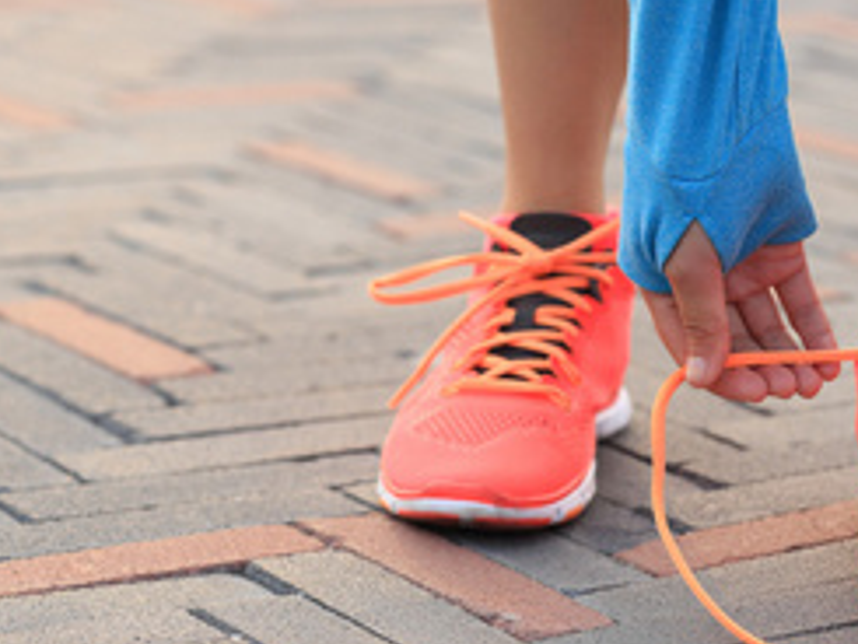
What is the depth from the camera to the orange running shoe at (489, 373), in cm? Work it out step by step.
Edges: (507, 214), (507, 528)
Actual size parallel to the image plane ≈ 14.8 cm
Size in pixels = 528 − 214 = 314 px
Focal length ≈ 4270 px
Depth = focal length × actual size / size in pixels = 4270 × 14.8 / 314 = 201.3 cm
